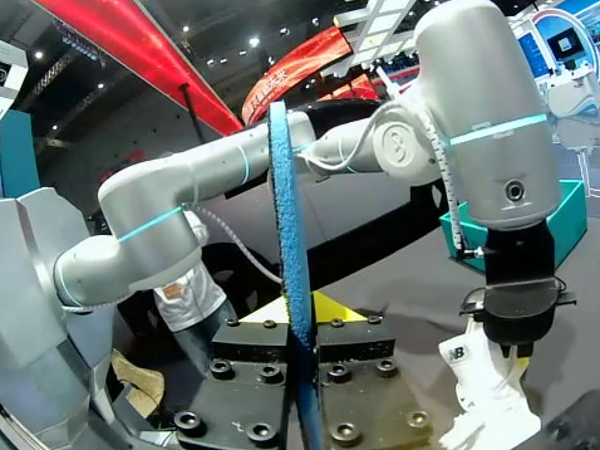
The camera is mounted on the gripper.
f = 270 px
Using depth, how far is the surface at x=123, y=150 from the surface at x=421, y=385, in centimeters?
Straight line: 733 centimeters.
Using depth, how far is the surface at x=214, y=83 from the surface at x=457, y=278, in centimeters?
Straight line: 740 centimeters.
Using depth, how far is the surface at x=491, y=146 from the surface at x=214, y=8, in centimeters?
Straight line: 630 centimeters.
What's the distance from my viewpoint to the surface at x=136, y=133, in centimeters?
Maybe 564 centimeters.
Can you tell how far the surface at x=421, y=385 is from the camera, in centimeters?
39 centimeters, roughly.
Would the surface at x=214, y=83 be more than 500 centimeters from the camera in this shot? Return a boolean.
true
